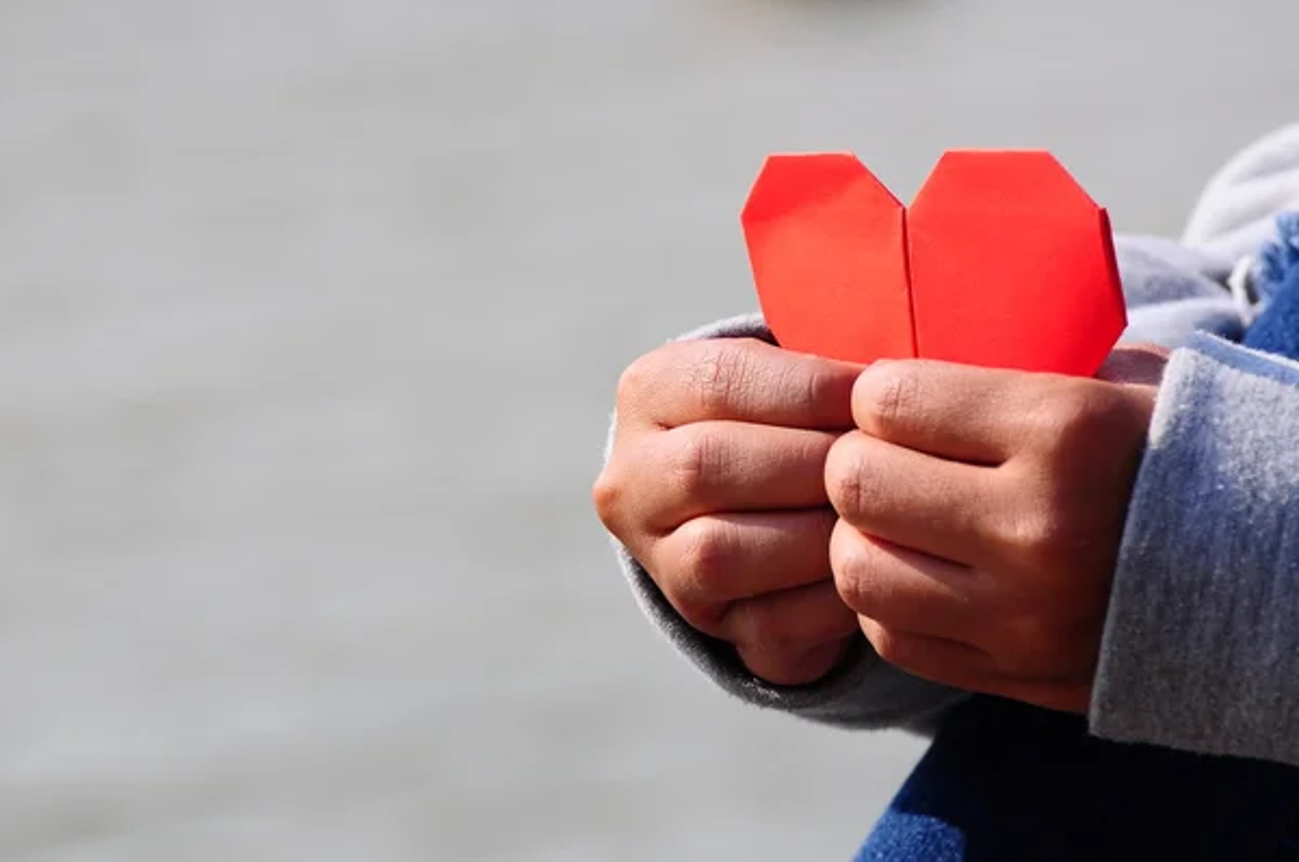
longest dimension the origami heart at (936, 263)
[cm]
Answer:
Approximately 9.0 centimeters.
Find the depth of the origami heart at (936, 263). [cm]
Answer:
Approximately 65.2 centimeters.
